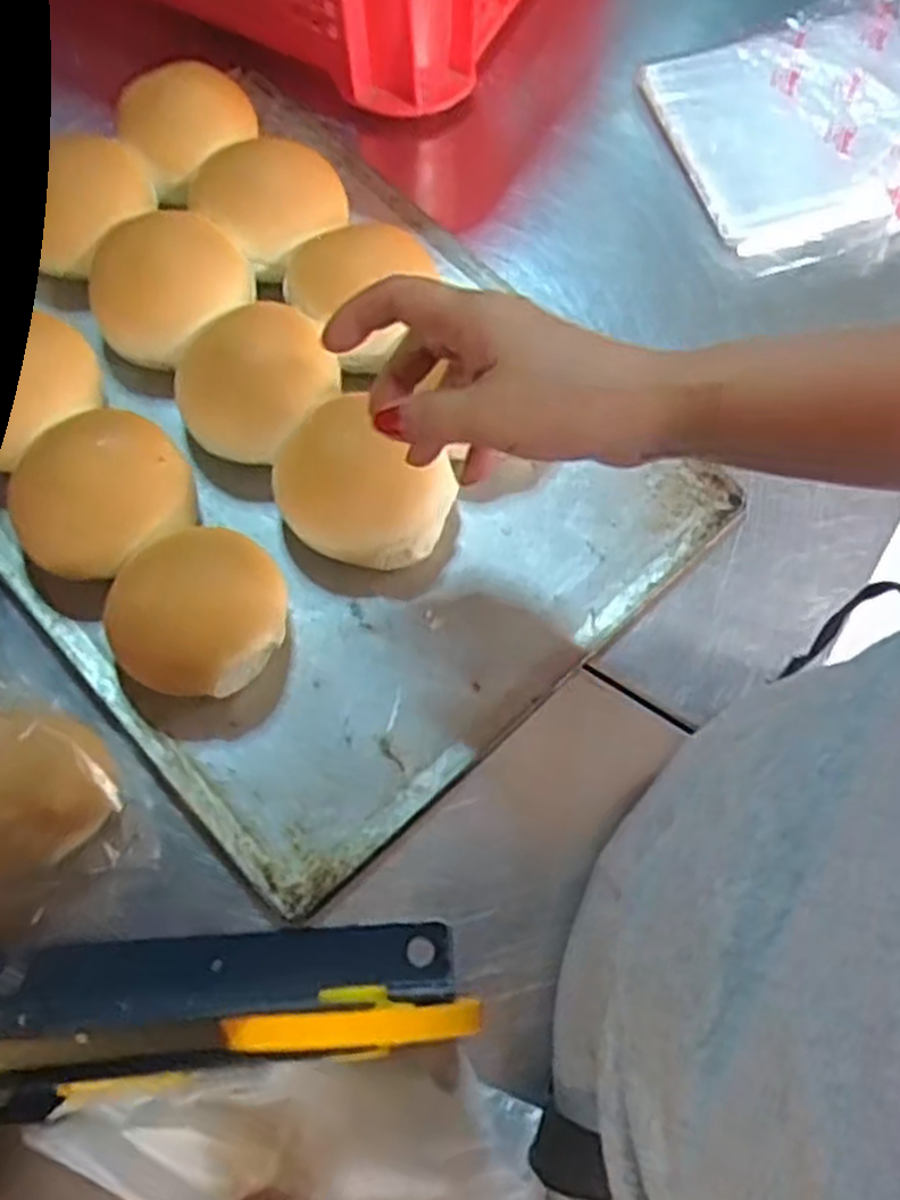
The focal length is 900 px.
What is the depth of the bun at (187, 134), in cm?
55.6
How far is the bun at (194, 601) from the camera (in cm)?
44.4
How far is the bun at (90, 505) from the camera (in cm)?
46.7
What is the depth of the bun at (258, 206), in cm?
54.1
